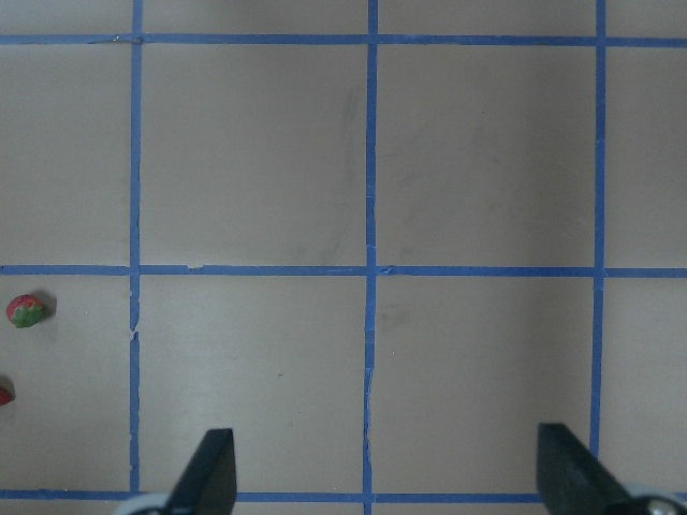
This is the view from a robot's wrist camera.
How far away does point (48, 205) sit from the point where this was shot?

51.1 centimetres

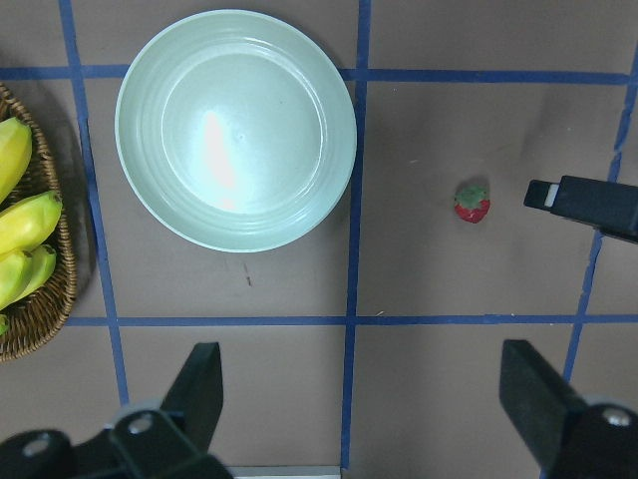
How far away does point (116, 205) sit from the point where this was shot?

42.4 centimetres

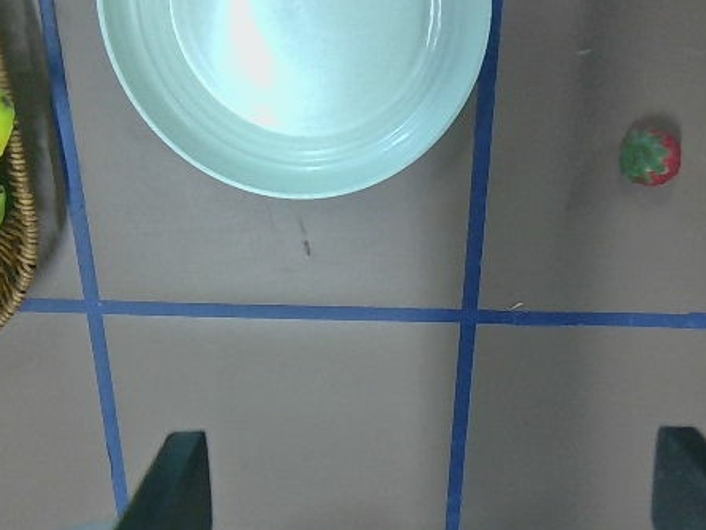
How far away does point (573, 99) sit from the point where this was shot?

40.6 centimetres

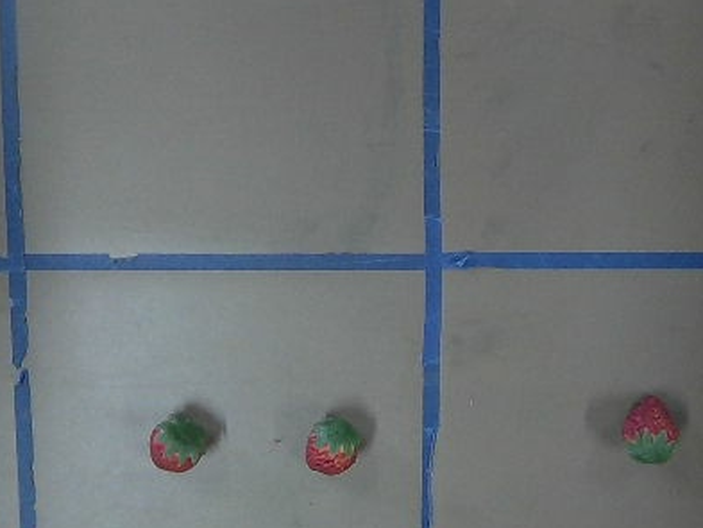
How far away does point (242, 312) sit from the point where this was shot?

50.0 centimetres

